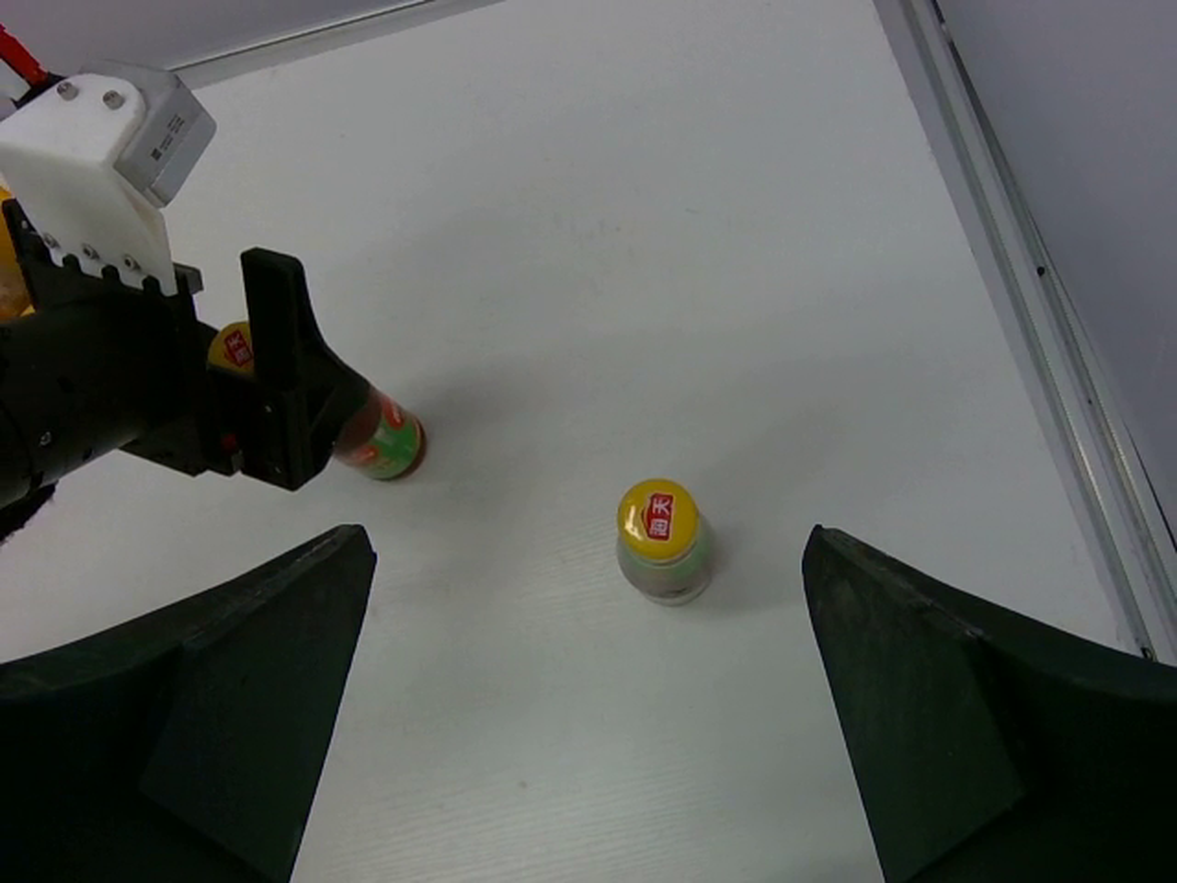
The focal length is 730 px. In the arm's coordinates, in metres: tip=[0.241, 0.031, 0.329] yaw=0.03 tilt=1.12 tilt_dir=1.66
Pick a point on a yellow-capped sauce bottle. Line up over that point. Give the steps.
Yellow-capped sauce bottle: at (664, 534)
Where the gripper would land: (652, 596)
Offset right in the picture ≈ 0.011 m
Offset up in the picture ≈ 0.020 m
Picture right, in the arm's axes = (cos(yaw), sin(yaw)) = (cos(0.03), sin(0.03)) = (1.000, 0.030)
Picture up, in the arm's axes = (-sin(yaw), cos(yaw)) = (-0.030, 1.000)
Move = offset right · picture right + offset up · picture up = 0.011 · (1.000, 0.030) + 0.020 · (-0.030, 1.000) = (0.010, 0.020) m
Goal = tip + move = (0.241, 0.031) + (0.010, 0.020) = (0.251, 0.051) m
Length of the move = √(0.010² + 0.020²) = 0.022 m
Lined up before moving (within 0.02 m)? 0.022 ≥ 0.02, so no
